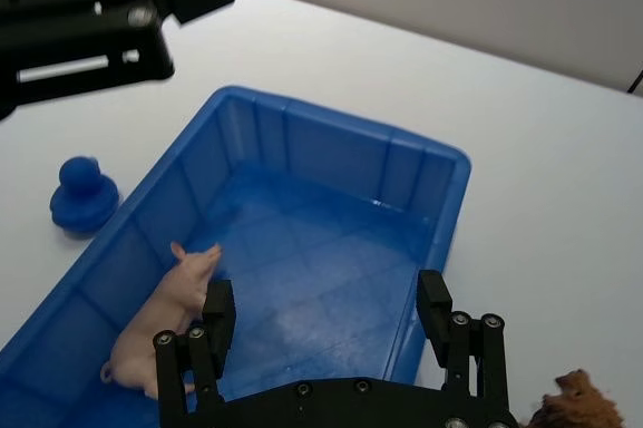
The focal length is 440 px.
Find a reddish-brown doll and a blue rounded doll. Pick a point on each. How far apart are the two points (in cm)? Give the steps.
Reddish-brown doll: at (574, 415), depth: about 18.9 cm
Blue rounded doll: at (80, 197), depth: about 31.0 cm
Difference in the image plane: about 29.2 cm
Depth difference = 31.0 - 18.9 = 12.1 cm
Total distance = sqrt(difference in the image plane^2 + depth difference^2) = sqrt(29.2^2 + 12.1^2) = 31.6 cm
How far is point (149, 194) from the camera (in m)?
0.258
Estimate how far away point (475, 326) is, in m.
0.147
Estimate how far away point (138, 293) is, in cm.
27.0
